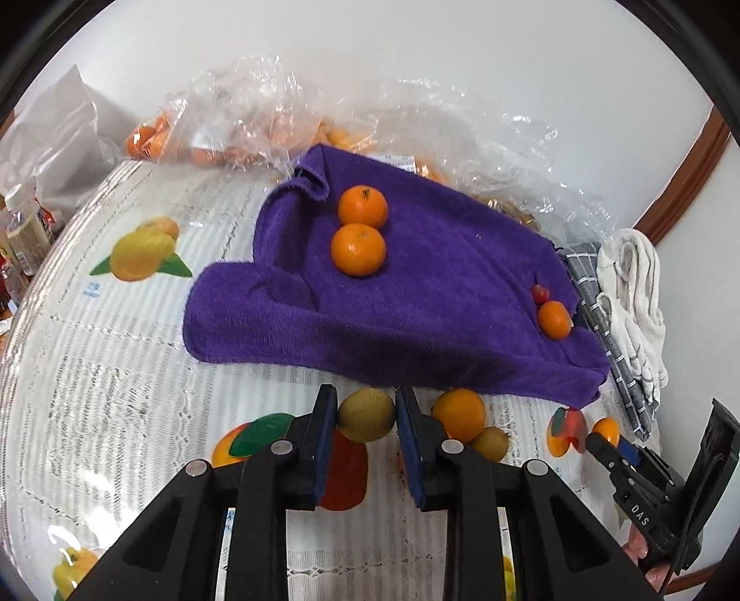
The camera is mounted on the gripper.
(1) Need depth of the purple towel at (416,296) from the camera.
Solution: 21.6 cm
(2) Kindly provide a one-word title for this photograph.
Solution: Fruit
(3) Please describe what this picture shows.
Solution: A black gripper holds a round, yellowish-green fruit above a table with a fruit-patterned covering, while orange fruits rest on a purple towel and plastic bags lie behind it.
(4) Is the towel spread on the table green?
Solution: No, it is purple.
